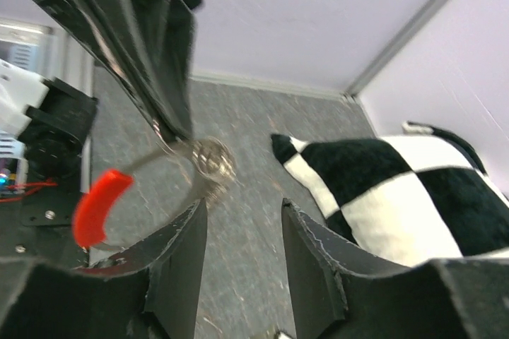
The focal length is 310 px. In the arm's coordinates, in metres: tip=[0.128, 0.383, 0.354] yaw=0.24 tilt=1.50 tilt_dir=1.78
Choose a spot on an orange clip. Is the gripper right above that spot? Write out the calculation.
Orange clip: at (95, 204)
Spot straight below the gripper: (146, 316)
Error right in the image ≈ -0.068 m
Error up in the image ≈ 0.004 m
Image right, in the arm's axes = (cos(yaw), sin(yaw)) = (cos(0.24), sin(0.24)) = (0.971, 0.238)
Image up, in the arm's axes = (-sin(yaw), cos(yaw)) = (-0.238, 0.971)
Move = error right · image right + error up · image up = -0.068 · (0.971, 0.238) + 0.004 · (-0.238, 0.971) = (-0.067, -0.012) m
Target = tip + move = (0.128, 0.383) + (-0.067, -0.012) = (0.061, 0.371) m
Distance to move = √((-0.067)² + (-0.012)²) = 0.068 m
Lined up (within 0.02 m)? 0.068 ≥ 0.02, so no
